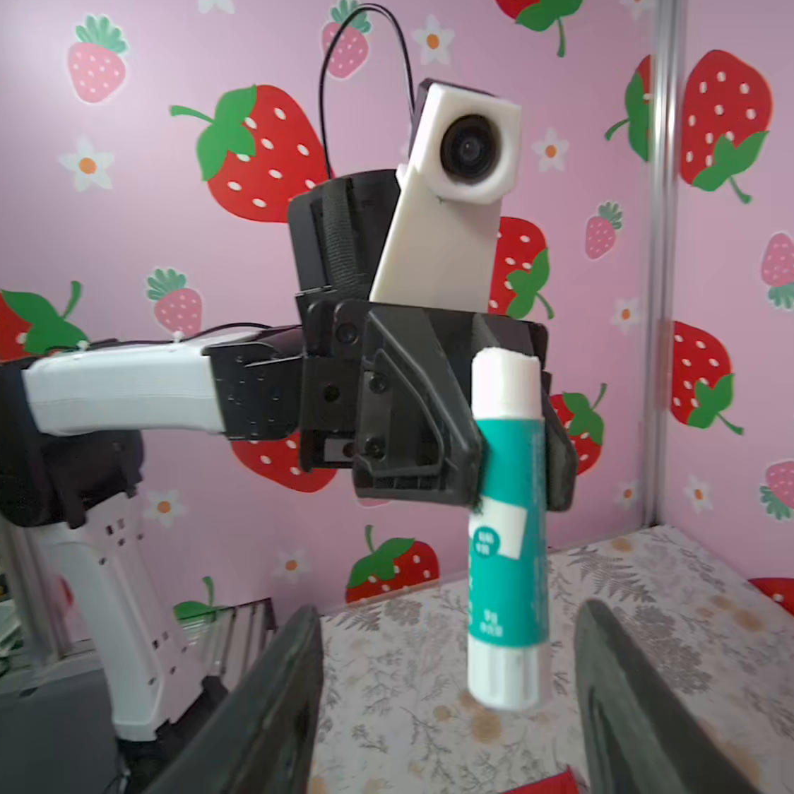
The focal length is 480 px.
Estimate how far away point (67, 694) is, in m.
0.646
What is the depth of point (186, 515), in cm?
73.6
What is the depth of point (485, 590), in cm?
13.1
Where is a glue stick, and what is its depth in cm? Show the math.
Pixel: (508, 554)
Edges: (469, 529), (544, 529)
Apparent span = 544 - 469 = 75 px
Physical span ≈ 2.1 cm
Distance from the camera = focal length · physical span / apparent span = 480 · 2.1 / 75 = 13.4 cm
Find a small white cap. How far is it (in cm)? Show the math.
Pixel: (504, 392)
Edges: (470, 383), (540, 382)
Apparent span = √((540 - 470)² + (383 - 382)²) = 70 px
Physical span ≈ 2.1 cm
Distance from the camera = focal length · physical span / apparent span = 480 · 2.1 / 70 = 14.4 cm
